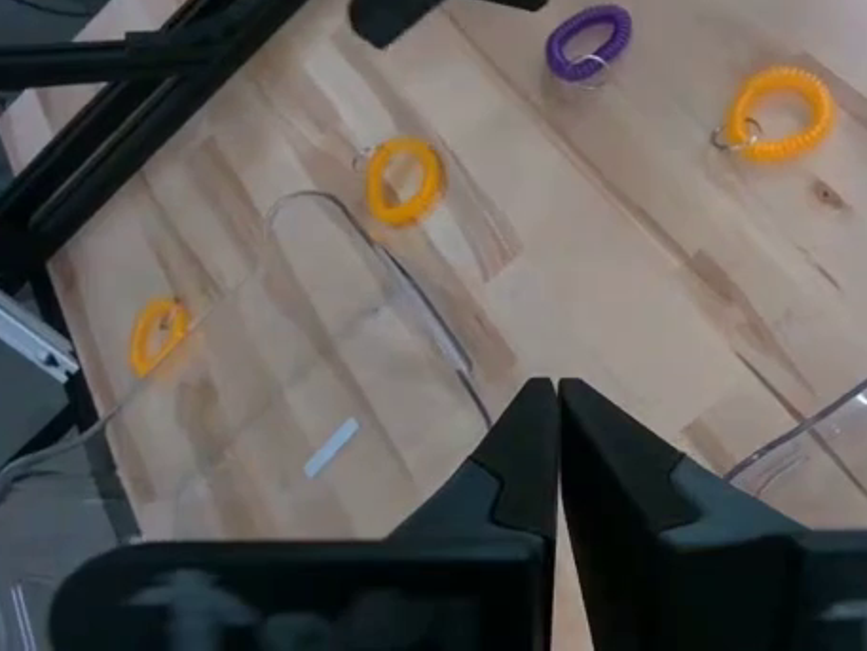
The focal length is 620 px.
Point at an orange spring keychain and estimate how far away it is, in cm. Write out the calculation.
Pixel: (773, 80)
Edge pixels: (754, 161), (808, 72)
Span in pixels = √((808 - 754)² + (161 - 72)²) = 104 px
Real span ≈ 5.3 cm
Distance = focal length · real span / span in pixels = 620 · 5.3 / 104 = 31.6 cm
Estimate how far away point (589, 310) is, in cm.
33.2
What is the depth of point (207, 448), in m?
0.403
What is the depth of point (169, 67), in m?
0.444
